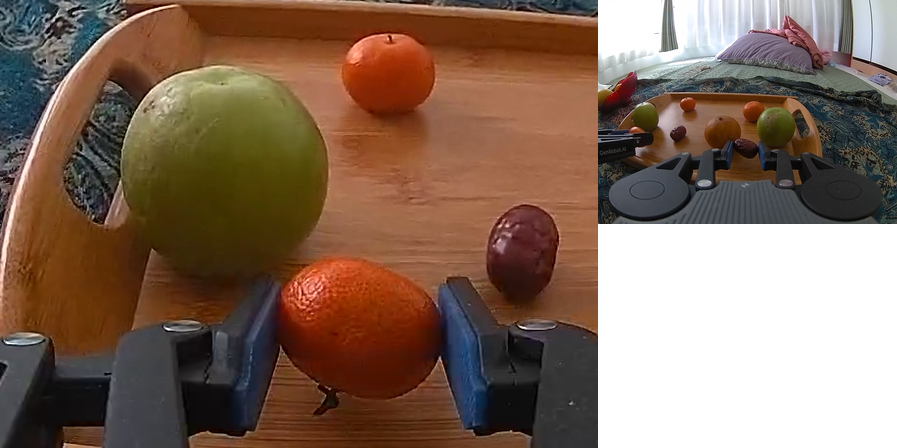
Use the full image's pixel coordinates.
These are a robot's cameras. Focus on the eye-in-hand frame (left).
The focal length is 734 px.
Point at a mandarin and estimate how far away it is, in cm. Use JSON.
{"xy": [359, 327], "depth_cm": 13.5}
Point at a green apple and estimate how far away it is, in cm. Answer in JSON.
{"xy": [222, 170], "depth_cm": 18.2}
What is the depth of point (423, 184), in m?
0.25
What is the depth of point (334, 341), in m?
0.14
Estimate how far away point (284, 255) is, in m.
0.20
